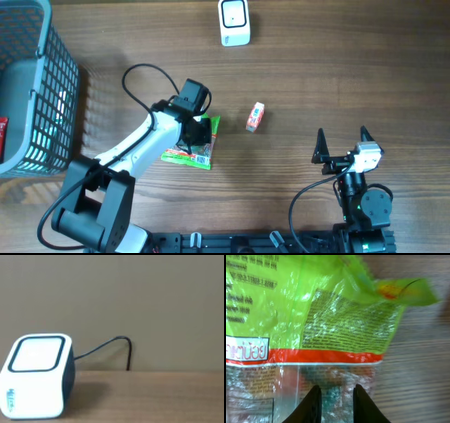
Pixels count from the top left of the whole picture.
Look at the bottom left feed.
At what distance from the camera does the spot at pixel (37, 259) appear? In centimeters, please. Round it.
63 cm
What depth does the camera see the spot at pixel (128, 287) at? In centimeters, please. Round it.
61 cm
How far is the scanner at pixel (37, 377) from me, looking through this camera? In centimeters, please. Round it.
51 cm
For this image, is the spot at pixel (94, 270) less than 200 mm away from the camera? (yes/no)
no
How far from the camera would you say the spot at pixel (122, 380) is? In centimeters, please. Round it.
62 cm
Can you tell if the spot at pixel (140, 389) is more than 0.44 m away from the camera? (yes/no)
yes
